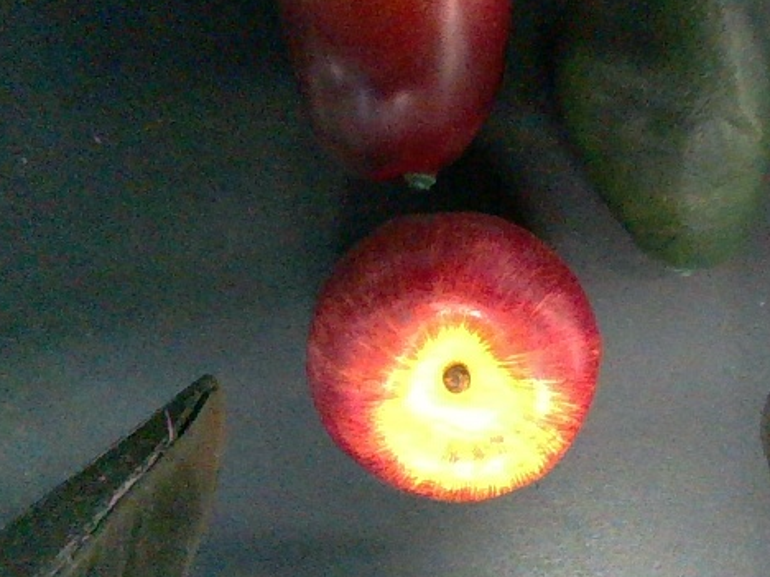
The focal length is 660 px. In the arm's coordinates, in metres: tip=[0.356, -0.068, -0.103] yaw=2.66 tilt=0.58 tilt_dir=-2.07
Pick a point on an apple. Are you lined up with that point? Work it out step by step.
Apple: pixel (454, 373)
Spot straight below the gripper: (469, 367)
Offset right in the picture ~ -0.003 m
Offset up in the picture ~ -0.001 m
Picture right, in the arm's axes = (cos(yaw), sin(yaw)) = (cos(2.66), sin(2.66)) = (-0.886, 0.463)
Picture up, in the arm's axes = (-sin(yaw), cos(yaw)) = (-0.463, -0.886)
Move = offset right * picture right + offset up * picture up = -0.003 * (-0.886, 0.463) + (-0.001) * (-0.463, -0.886) = (0.003, -0.001) m
New position = tip + move = (0.356, -0.068) + (0.003, -0.001) = (0.359, -0.069) m
Distance to move = sqrt(0.003**2 + (-0.001)**2) = 0.003 m
Lined up (within 0.02 m)? 0.003 < 0.02, so yes
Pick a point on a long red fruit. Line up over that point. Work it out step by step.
Long red fruit: pixel (389, 4)
Spot straight below the gripper: (469, 367)
Offset right in the picture ~ -0.019 m
Offset up in the picture ~ 0.087 m
Picture right, in the arm's axes = (cos(yaw), sin(yaw)) = (cos(2.66), sin(2.66)) = (-0.886, 0.463)
Picture up, in the arm's axes = (-sin(yaw), cos(yaw)) = (-0.463, -0.886)
Move = offset right * picture right + offset up * picture up = -0.019 * (-0.886, 0.463) + 0.087 * (-0.463, -0.886) = (-0.023, -0.086) m
New position = tip + move = (0.356, -0.068) + (-0.023, -0.086) = (0.333, -0.154) m
Distance to move = sqrt((-0.023)**2 + (-0.086)**2) = 0.089 m
Lined up to begin with (within 0.02 m)? 0.089 >= 0.02, so no
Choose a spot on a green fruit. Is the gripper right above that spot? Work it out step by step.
Green fruit: pixel (668, 86)
Spot straight below the gripper: (469, 367)
Offset right in the picture ~ 0.049 m
Offset up in the picture ~ 0.070 m
Picture right, in the arm's axes = (cos(yaw), sin(yaw)) = (cos(2.66), sin(2.66)) = (-0.886, 0.463)
Picture up, in the arm's axes = (-sin(yaw), cos(yaw)) = (-0.463, -0.886)
Move = offset right * picture right + offset up * picture up = 0.049 * (-0.886, 0.463) + 0.070 * (-0.463, -0.886) = (-0.076, -0.039) m
New position = tip + move = (0.356, -0.068) + (-0.076, -0.039) = (0.280, -0.107) m
Distance to move = sqrt((-0.076)**2 + (-0.039)**2) = 0.085 m
Lined up (within 0.02 m)? 0.085 >= 0.02, so no
